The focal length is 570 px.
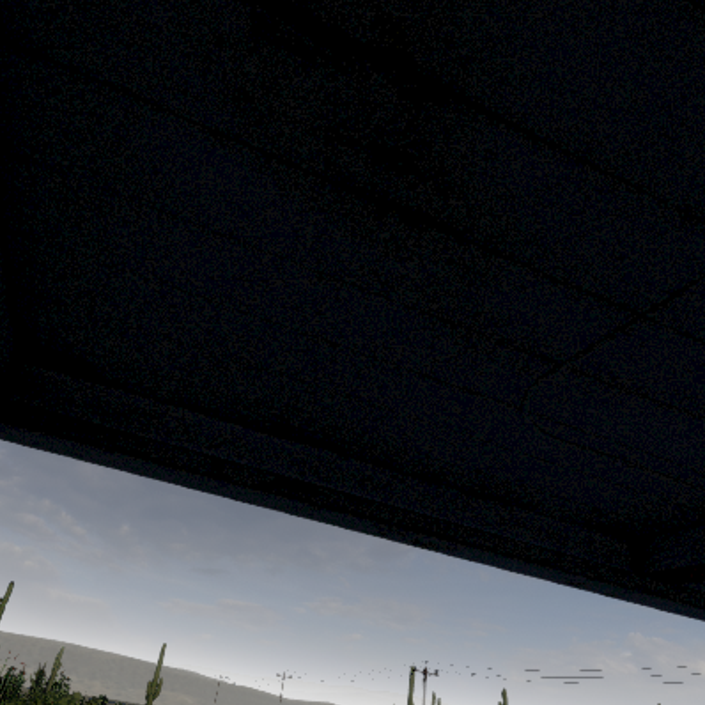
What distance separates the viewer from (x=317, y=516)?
2.77m

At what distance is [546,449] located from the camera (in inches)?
99.3

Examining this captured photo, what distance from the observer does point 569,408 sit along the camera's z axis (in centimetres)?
220

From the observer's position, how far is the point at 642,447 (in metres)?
2.40

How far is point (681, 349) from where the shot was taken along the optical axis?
1813 mm
